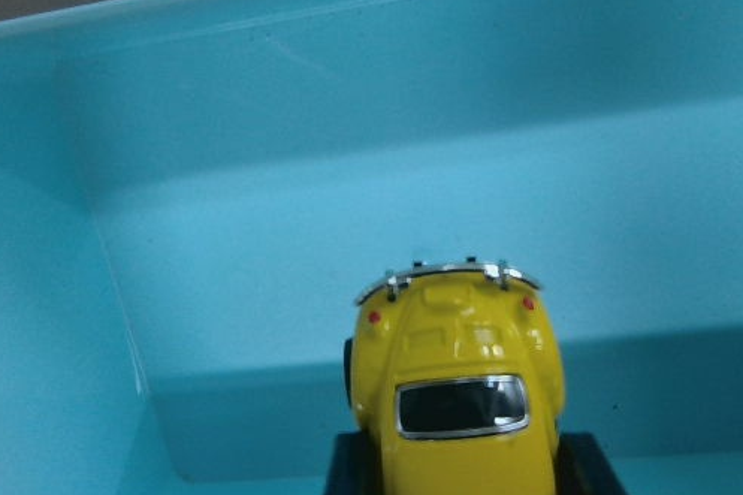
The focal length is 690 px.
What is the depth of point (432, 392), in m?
0.138
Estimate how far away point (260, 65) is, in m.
0.286
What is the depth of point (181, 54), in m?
0.289
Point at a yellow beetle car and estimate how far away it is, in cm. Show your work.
Pixel: (455, 365)
Endpoints: (357, 423), (556, 419)
Size in pixels = sqrt((556 - 357)^2 + (423 - 419)^2) = 199 px
Physical size ≈ 4.3 cm
Depth = focal length * physical size / size in pixels = 690 * 4.3 / 199 = 14.9 cm
